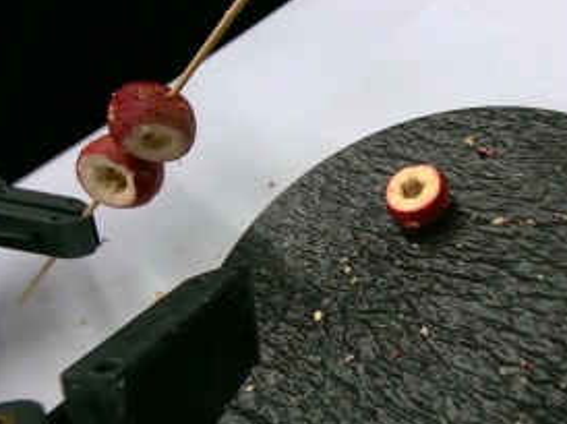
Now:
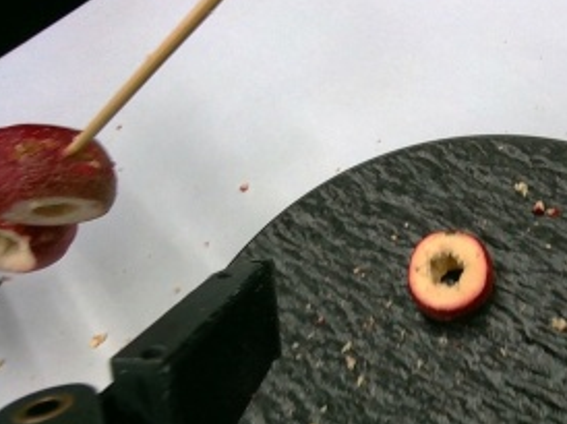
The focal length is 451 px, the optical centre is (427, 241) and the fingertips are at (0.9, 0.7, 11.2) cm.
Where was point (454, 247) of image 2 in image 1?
[418, 174]
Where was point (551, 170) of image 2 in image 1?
[489, 126]
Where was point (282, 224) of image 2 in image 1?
[297, 186]
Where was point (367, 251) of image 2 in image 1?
[359, 197]
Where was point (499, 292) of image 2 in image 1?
[456, 211]
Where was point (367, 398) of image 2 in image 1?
[359, 291]
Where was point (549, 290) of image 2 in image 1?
[492, 203]
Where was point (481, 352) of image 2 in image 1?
[443, 249]
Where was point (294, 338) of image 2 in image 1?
[305, 258]
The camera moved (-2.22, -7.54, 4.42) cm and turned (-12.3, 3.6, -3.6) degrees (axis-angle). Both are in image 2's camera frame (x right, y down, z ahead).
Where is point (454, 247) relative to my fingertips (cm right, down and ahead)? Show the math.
Match in image 1: (418, 174)
Lens distortion: small
Corrected for the turn = (418, 174) rotated by (12.3, -3.6, 3.6) degrees = (396, 68)
Shift in y = 68 - 247 = -179 px
Pixels from centre = 68 - 241 = -173 px
Depth = (focal length * move down - pixels from centre * move ahead) / shift = (451 * (-7.54) - (-173) * 4.42) / (-179) = (-3400.54 - (-764.66)) / (-179) = -2635.88 / (-179) = 14.7 cm
Right of the camera = (x - centre x) * depth / focal length = (454 - 427) * 14.7 / 451 = 0.9 cm
Down from the camera = (y - centre y) * depth / focal length = (247 - 241) * 14.7 / 451 = 0.2 cm
From the fingertips = (right, down, depth) - fingertips = (0.9, 0.2, 14.7) - (0.9, 0.7, 11.2) = (0.0, -0.5, 3.5) cm
Is that point where the fingertips would close? no
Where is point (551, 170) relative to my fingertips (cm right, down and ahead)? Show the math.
Match in image 1: (489, 126)
Lens distortion: small
Corrected for the turn = (489, 126) rotated by (12.3, -3.6, 3.6) degrees = (475, 20)
Shift in y = 20 - 170 = -150 px
Pixels from centre = 20 - 241 = -221 px
Depth = (focal length * move down - pixels from centre * move ahead) / shift = (451 * (-7.54) - (-221) * 4.42) / (-150) = (-3400.54 - (-976.82)) / (-150) = -2423.72 / (-150) = 16.2 cm
Right of the camera = (x - centre x) * depth / focal length = (551 - 427) * 16.2 / 451 = 4.5 cm
Down from the camera = (y - centre y) * depth / focal length = (170 - 241) * 16.2 / 451 = -2.6 cm
From the fingertips = (right, down, depth) - fingertips = (4.5, -2.6, 16.2) - (0.9, 0.7, 11.2) = (3.6, -3.3, 5.0) cm
Is that point where the fingertips would close? no
